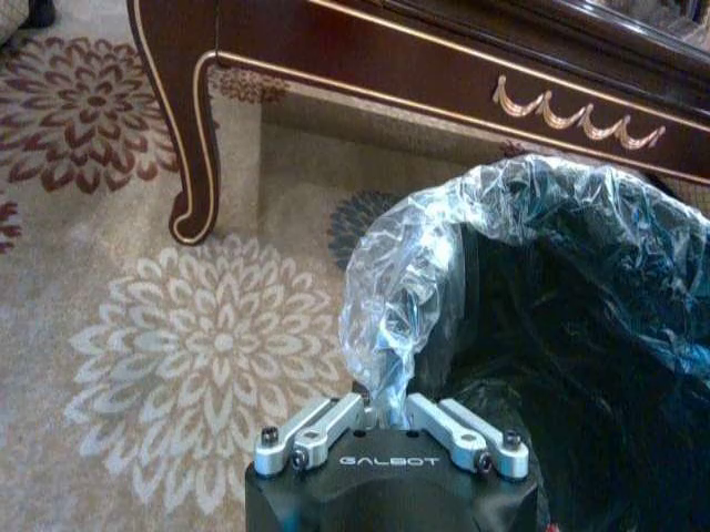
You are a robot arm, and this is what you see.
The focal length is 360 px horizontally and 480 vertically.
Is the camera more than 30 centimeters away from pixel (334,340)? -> Yes.
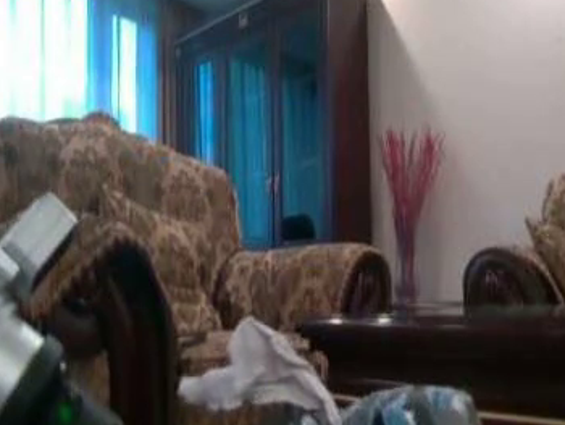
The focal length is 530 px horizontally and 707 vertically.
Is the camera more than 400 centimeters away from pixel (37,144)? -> No.
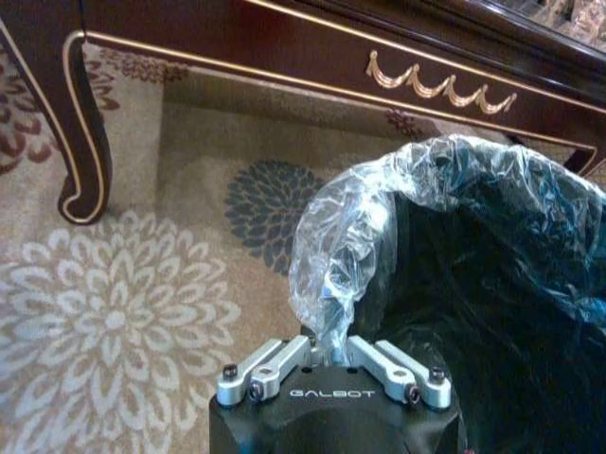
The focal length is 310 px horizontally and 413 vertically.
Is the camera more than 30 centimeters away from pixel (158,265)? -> Yes.
